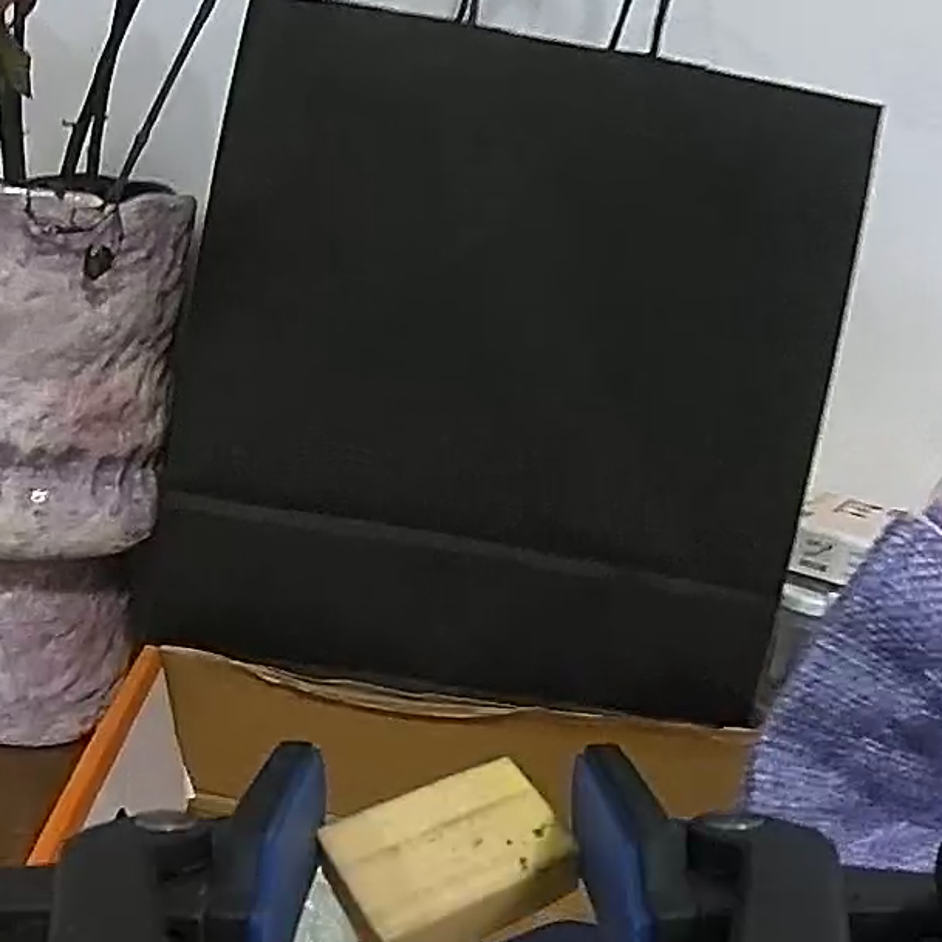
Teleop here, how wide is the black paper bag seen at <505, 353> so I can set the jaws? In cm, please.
Maybe 24.9 cm.

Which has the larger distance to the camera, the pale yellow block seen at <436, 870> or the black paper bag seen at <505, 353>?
The black paper bag.

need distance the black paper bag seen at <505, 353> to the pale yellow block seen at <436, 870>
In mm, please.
Best guess: 320 mm.

